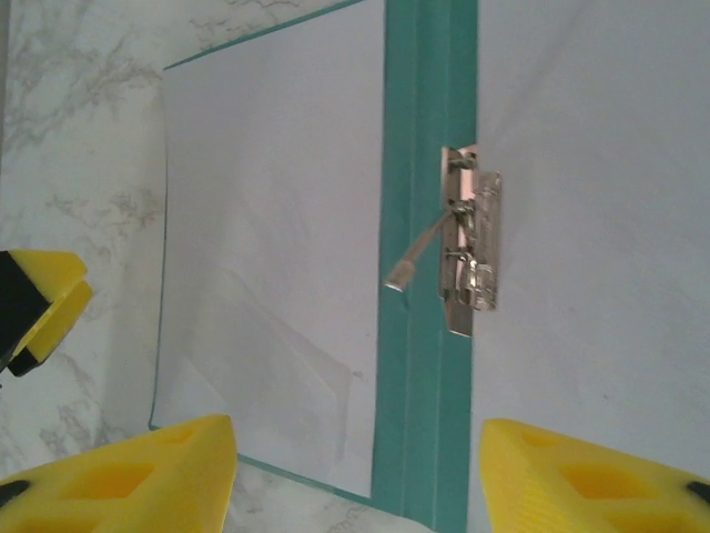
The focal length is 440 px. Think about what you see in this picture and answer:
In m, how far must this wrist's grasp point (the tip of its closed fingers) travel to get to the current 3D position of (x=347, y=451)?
0.185

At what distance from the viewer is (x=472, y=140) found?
0.751ft

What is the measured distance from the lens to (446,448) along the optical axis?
0.230 meters

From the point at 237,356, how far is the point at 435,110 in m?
0.214

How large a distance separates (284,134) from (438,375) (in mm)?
190

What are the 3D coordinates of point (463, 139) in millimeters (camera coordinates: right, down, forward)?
(58, -70, 232)

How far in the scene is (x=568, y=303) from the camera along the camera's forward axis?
0.201 metres

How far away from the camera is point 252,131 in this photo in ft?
1.050

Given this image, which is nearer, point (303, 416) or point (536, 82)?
point (536, 82)

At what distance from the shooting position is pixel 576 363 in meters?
0.199

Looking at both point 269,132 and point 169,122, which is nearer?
point 269,132

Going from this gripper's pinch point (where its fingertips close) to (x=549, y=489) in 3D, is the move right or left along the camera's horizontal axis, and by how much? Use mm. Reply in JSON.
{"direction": "right", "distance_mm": 28}

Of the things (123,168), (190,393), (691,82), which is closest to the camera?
(691,82)

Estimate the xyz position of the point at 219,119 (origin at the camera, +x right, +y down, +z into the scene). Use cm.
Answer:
(-10.6, -11.8, 34.1)

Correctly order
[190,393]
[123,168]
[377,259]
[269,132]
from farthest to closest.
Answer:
[123,168] > [190,393] > [269,132] > [377,259]

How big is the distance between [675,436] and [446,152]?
6.53 inches

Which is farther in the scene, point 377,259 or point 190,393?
point 190,393

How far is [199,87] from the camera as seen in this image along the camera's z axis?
356 millimetres

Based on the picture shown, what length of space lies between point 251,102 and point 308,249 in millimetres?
125

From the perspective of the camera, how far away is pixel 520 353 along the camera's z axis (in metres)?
0.212

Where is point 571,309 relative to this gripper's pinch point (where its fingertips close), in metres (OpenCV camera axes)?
(0.100, -0.018, 0.107)

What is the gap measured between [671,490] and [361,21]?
28.4 cm

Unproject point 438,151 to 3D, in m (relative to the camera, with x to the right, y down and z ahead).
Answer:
(0.046, -0.065, 0.239)

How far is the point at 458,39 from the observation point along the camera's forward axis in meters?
0.235

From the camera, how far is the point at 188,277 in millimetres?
354

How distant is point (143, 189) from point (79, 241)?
126 mm

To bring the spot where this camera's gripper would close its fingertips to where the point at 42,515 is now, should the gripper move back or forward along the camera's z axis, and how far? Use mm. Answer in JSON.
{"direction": "back", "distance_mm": 35}
